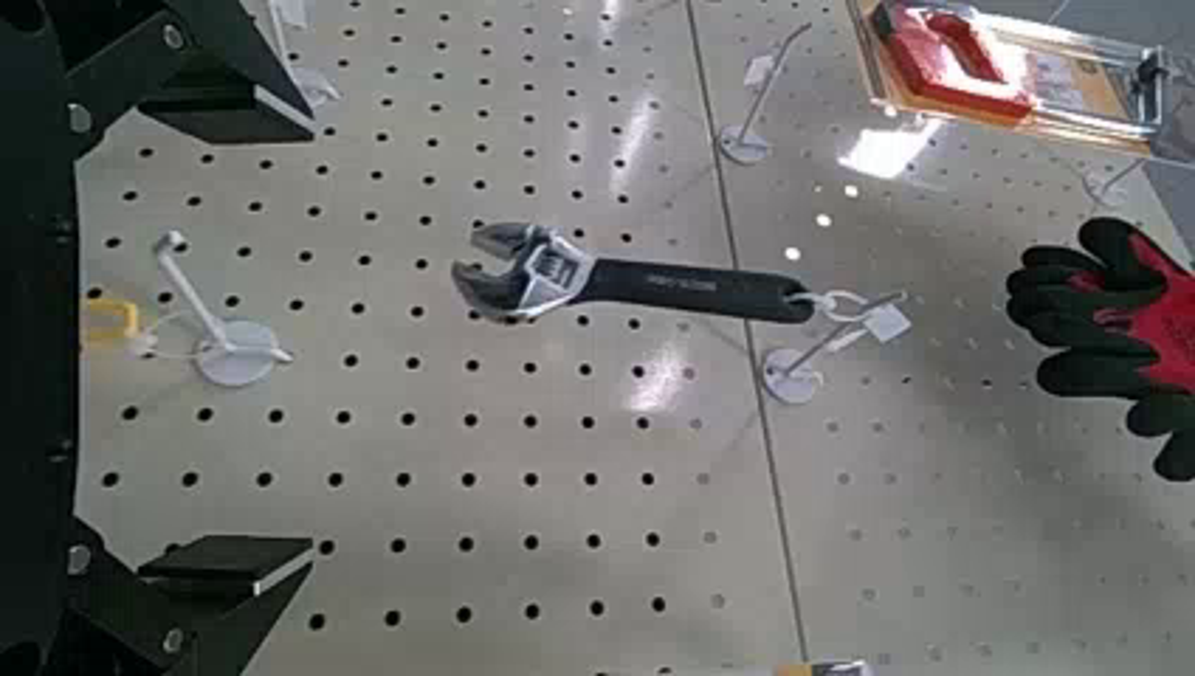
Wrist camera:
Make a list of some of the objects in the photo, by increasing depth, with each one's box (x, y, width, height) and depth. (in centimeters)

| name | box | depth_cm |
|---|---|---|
| black adjustable wrench | [451, 223, 364, 101] | 22.8 |
| metal pegboard hook | [152, 231, 141, 155] | 27.8 |
| red and black glove | [1006, 217, 189, 265] | 31.6 |
| metal pegboard hook | [761, 290, 147, 113] | 34.2 |
| metal pegboard hook | [719, 23, 93, 143] | 41.8 |

